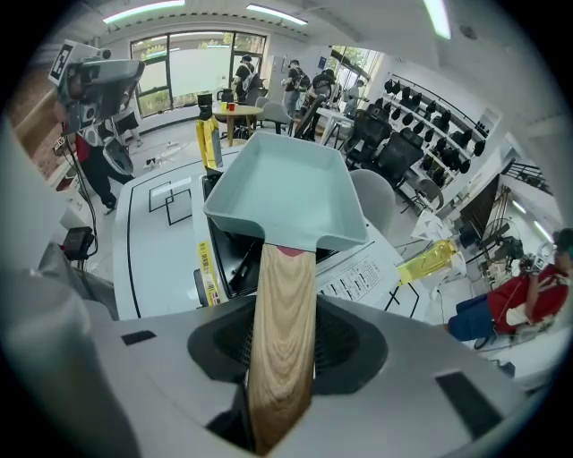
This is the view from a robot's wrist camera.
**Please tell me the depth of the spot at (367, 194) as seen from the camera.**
61.5 cm

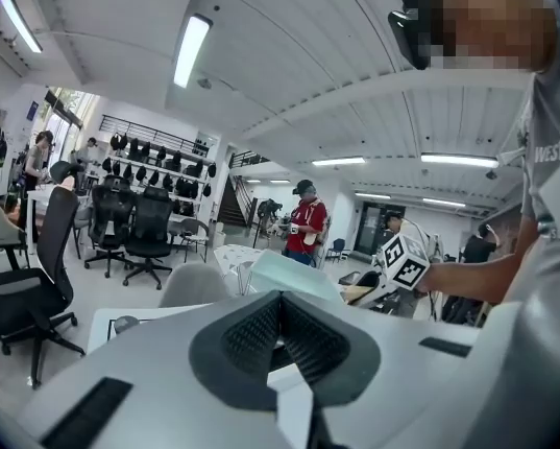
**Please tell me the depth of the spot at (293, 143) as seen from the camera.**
349.1 cm

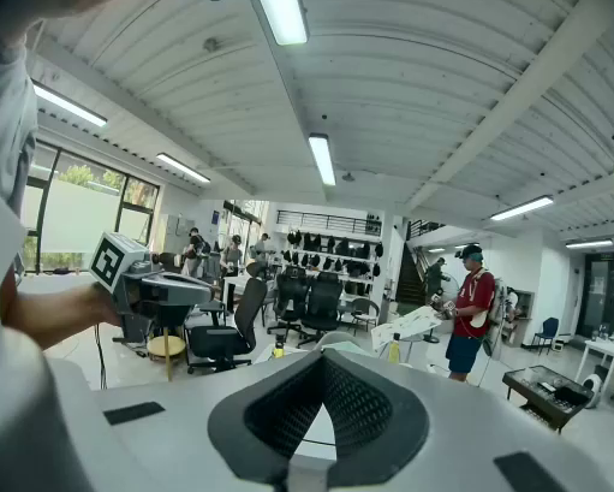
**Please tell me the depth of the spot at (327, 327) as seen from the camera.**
225.3 cm

